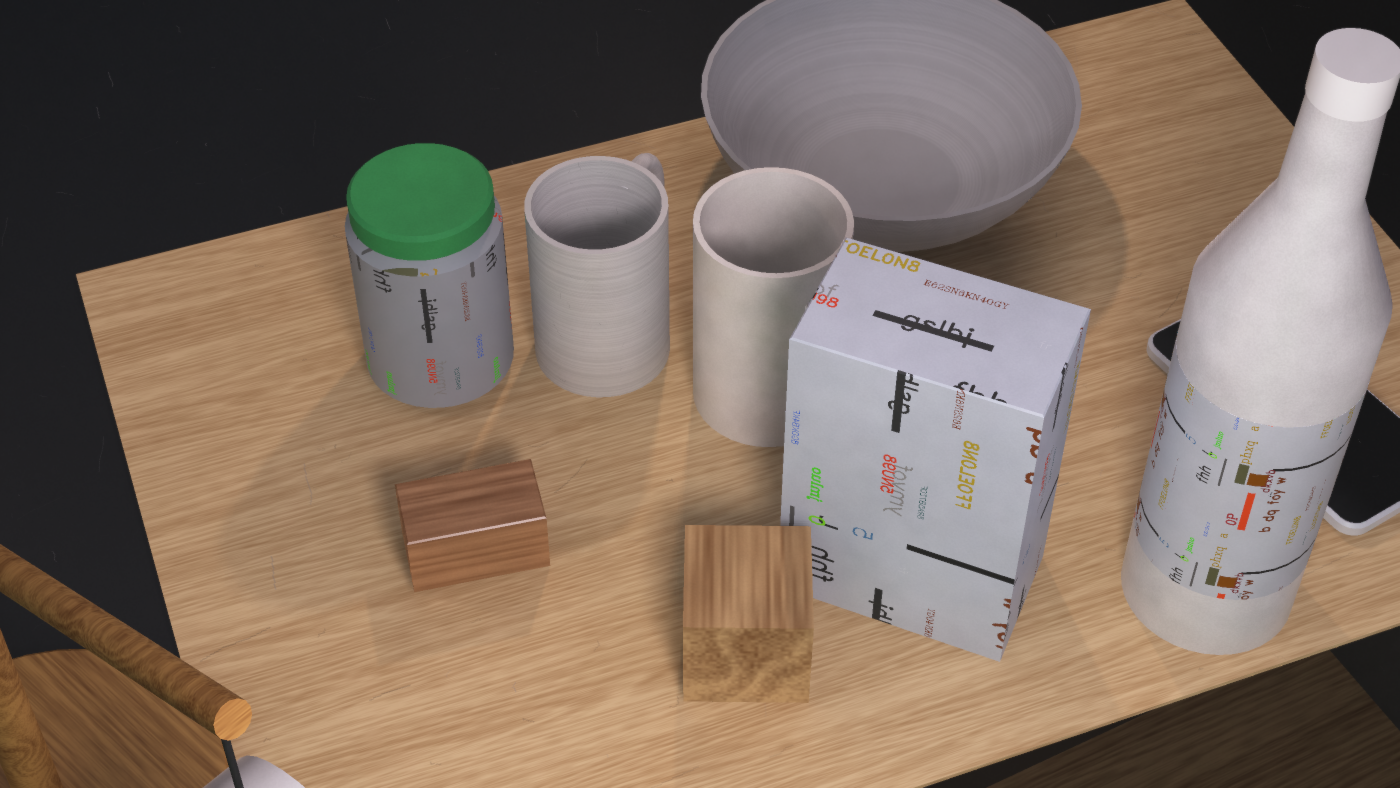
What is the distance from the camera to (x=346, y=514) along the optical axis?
3.273ft

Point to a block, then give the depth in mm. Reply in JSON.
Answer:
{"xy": [473, 525], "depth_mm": 948}

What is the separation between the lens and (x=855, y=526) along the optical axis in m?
0.92

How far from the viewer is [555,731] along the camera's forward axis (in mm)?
919

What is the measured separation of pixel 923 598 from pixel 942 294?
143 millimetres

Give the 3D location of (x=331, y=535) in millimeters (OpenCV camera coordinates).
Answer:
(-168, 64, 989)

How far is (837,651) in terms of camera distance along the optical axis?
0.95m

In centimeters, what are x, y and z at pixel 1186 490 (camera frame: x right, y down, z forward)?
(19.8, 3.9, 88.4)

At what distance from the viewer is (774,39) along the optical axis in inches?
45.65

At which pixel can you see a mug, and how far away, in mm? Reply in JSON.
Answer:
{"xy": [600, 291], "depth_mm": 993}

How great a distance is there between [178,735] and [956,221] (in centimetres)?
43.2

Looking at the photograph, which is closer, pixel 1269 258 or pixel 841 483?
pixel 1269 258

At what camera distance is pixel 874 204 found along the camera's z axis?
3.717ft

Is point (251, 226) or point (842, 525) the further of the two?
point (251, 226)

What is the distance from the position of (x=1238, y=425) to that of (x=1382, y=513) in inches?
7.29

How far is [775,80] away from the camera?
116.3cm

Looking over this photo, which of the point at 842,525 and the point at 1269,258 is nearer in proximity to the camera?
the point at 1269,258

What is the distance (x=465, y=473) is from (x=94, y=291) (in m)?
0.25

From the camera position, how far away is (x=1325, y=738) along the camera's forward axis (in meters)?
1.70
